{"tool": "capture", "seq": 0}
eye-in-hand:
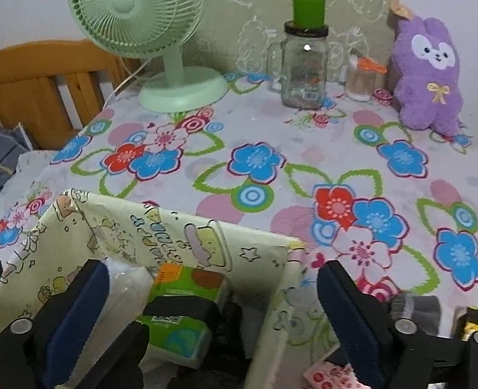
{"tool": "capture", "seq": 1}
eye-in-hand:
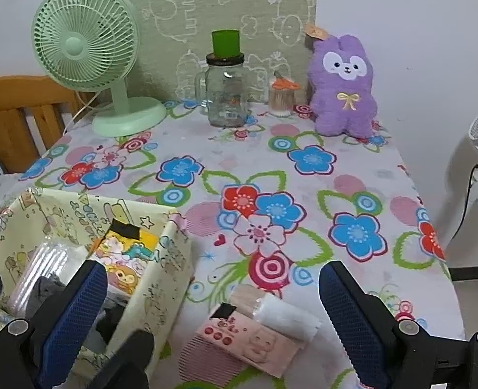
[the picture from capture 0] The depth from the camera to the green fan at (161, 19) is 35.3 cm.
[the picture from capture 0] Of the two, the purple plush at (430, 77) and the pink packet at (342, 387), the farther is the purple plush.
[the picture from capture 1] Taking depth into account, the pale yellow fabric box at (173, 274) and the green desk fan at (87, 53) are 40.3 cm apart.
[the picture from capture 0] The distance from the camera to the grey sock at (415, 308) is 20.6 cm.
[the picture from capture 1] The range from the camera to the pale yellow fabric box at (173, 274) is 25.3 cm.
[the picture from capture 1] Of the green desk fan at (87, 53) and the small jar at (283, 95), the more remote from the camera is the small jar.
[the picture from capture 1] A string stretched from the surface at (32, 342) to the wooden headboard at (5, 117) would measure 102.8 cm.
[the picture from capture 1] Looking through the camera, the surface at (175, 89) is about 69.6 cm away.
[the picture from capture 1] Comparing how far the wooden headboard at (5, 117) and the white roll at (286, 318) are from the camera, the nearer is the white roll.
